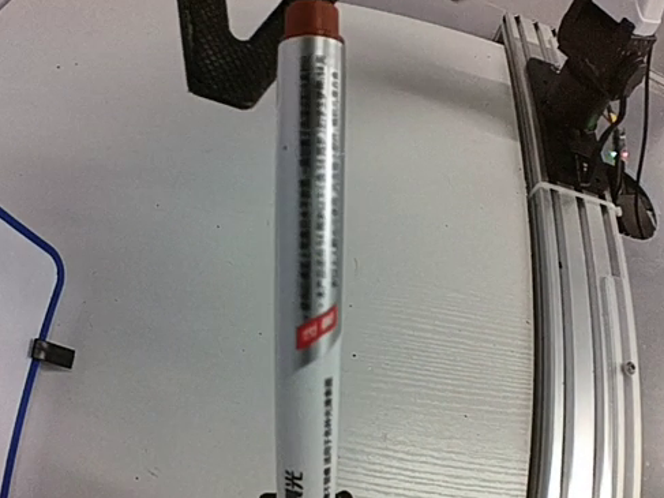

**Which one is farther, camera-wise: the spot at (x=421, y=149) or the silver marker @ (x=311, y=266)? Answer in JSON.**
{"answer": "spot at (x=421, y=149)"}

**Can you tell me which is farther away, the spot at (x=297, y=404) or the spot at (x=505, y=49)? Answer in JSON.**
{"answer": "spot at (x=505, y=49)"}

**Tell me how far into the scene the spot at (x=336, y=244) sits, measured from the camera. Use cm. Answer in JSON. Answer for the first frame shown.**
{"answer_cm": 6.8}

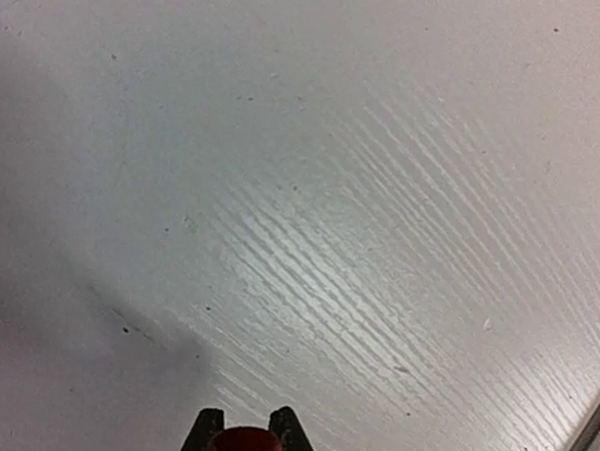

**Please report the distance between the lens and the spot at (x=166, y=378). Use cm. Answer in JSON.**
{"answer_cm": 12.1}

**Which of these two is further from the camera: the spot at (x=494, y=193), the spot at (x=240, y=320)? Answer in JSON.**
{"answer": "spot at (x=494, y=193)"}

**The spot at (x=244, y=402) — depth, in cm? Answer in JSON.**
{"answer_cm": 12.8}

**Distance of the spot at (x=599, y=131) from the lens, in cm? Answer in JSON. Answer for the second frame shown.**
{"answer_cm": 17.2}

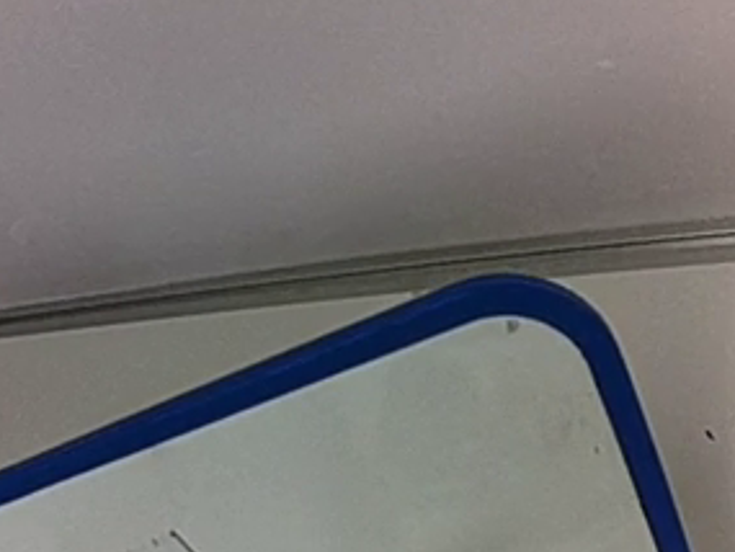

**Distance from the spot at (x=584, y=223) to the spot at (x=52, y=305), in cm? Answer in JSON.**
{"answer_cm": 44.1}

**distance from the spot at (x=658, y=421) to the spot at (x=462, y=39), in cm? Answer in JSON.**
{"answer_cm": 20.4}

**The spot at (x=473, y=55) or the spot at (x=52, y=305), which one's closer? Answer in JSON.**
{"answer": "spot at (x=473, y=55)"}

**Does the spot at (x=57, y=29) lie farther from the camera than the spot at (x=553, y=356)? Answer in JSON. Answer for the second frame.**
{"answer": false}

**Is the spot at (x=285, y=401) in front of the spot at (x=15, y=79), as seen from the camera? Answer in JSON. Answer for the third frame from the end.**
{"answer": true}

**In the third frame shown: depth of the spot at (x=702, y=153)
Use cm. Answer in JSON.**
{"answer_cm": 43.1}

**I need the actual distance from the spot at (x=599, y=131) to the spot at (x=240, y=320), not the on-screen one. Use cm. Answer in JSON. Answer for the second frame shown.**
{"answer_cm": 16.5}

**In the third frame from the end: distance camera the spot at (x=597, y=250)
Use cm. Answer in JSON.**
{"answer_cm": 38.1}

